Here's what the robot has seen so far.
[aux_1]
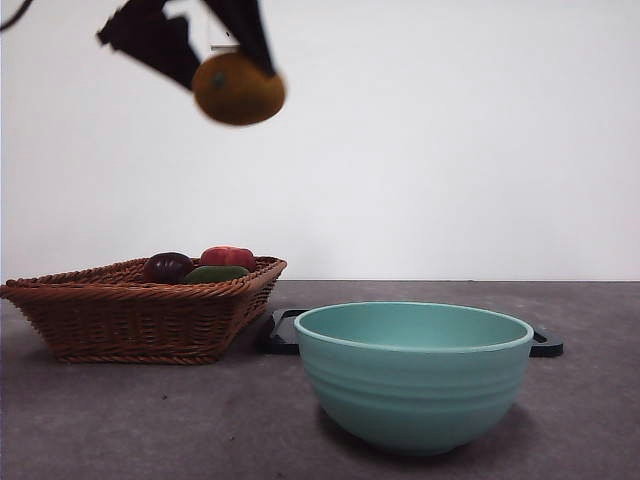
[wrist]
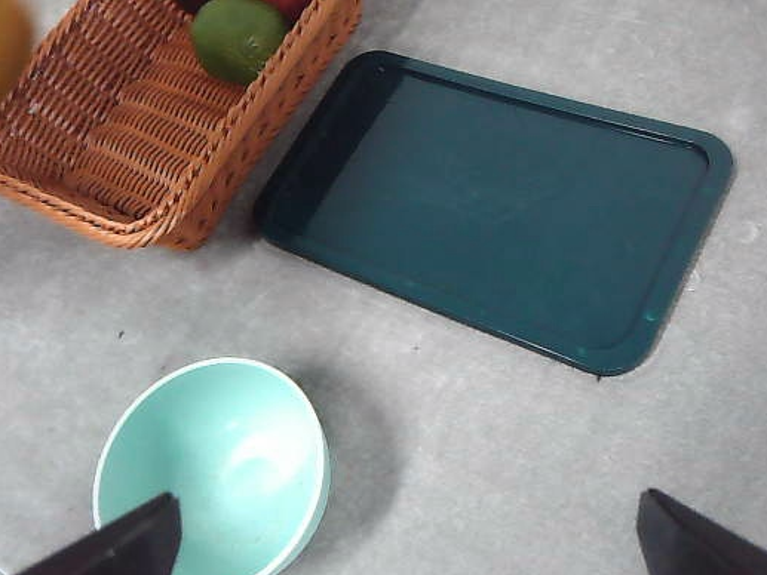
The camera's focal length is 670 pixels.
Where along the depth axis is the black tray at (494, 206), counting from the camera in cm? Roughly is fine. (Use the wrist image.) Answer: Roughly 41 cm from the viewpoint.
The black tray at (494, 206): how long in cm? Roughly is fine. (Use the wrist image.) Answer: I'd put the black tray at (494, 206) at 27 cm.
